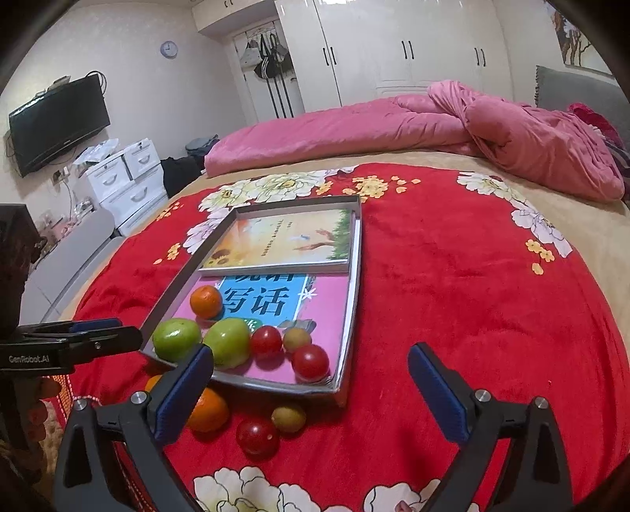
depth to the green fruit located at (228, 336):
19 centimetres
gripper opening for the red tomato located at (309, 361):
3 centimetres
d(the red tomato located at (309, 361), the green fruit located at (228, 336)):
7 centimetres
